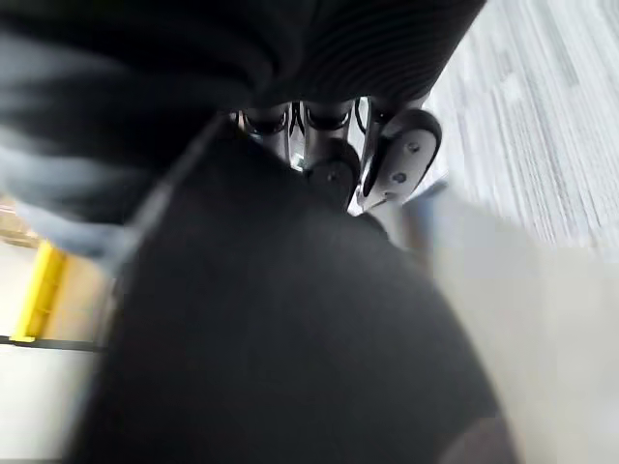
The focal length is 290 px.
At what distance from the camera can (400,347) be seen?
0.062 meters

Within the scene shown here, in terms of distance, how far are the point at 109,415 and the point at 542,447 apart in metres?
0.128

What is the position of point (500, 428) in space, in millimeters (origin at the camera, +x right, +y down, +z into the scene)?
(58, 54, 84)

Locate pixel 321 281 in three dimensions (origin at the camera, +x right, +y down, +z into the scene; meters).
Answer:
(0.004, 0.008, 0.061)

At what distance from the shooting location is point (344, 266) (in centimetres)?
6.6

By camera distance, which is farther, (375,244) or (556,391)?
(556,391)

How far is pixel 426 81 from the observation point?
6.8cm

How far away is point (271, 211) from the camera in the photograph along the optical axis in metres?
0.064

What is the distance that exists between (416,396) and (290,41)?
70 millimetres

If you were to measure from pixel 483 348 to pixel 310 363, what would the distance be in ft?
0.338

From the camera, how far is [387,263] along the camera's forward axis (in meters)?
0.074

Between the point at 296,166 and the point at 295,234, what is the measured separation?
0.122ft

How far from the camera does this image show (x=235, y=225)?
5.8 centimetres

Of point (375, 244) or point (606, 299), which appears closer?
point (375, 244)

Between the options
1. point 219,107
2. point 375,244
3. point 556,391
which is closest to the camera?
point 219,107

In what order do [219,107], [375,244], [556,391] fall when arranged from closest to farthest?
[219,107] → [375,244] → [556,391]

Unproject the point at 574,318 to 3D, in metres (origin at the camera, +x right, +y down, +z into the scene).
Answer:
(0.112, 0.031, 0.118)

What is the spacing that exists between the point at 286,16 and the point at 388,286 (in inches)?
2.26

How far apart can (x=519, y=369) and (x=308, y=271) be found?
11.2 centimetres

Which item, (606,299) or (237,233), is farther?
(606,299)

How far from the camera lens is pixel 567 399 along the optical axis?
10.4 centimetres

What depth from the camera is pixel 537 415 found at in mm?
102

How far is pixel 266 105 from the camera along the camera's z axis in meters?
0.062
